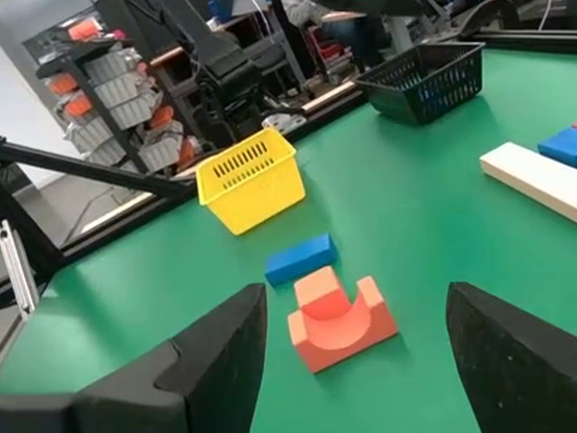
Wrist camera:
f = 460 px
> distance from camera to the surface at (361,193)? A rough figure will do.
472 mm
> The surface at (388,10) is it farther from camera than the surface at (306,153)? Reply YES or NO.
NO
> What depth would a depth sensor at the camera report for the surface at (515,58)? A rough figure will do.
584 mm
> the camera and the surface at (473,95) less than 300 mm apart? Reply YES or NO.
NO
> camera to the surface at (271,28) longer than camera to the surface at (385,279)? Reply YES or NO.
YES
